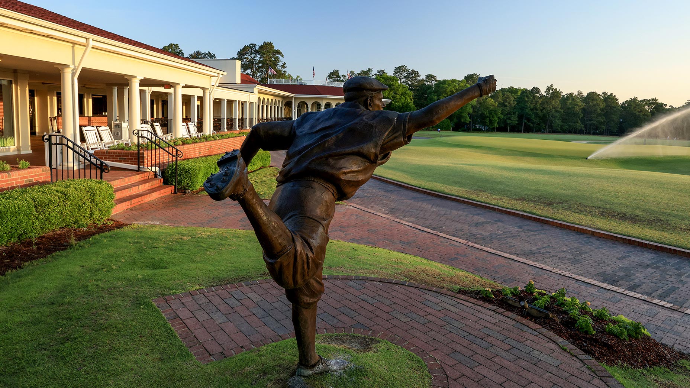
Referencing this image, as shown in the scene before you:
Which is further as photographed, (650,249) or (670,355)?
(650,249)

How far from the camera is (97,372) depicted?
11.7 feet

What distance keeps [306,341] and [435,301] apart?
2799mm

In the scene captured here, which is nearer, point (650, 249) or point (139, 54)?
point (650, 249)

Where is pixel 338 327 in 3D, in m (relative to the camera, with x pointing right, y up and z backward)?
(-0.06, -1.34, -4.65)

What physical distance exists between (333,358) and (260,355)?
0.64 metres

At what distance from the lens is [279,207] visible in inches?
114

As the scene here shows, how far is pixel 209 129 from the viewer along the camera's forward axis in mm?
23641

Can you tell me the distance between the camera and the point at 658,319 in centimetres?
607

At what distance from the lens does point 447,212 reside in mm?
12836

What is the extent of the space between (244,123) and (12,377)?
1409 inches

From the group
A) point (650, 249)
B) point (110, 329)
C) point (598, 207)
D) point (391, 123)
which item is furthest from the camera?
point (598, 207)

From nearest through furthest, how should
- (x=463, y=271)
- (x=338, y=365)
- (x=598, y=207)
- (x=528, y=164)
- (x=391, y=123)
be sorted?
(x=391, y=123) < (x=338, y=365) < (x=463, y=271) < (x=598, y=207) < (x=528, y=164)

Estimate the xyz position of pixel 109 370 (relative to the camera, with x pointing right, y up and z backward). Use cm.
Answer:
(-181, -136, -358)

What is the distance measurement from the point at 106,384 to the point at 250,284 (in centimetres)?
241

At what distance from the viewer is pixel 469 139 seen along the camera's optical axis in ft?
166

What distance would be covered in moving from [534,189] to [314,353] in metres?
14.4

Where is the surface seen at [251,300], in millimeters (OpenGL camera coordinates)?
(-1049, -1196, -5246)

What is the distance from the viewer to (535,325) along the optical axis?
203 inches

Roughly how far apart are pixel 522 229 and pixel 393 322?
7.34 m

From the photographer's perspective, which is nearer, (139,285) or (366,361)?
(366,361)

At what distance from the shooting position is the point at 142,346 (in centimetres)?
399

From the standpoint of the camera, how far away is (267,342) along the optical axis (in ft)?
13.9
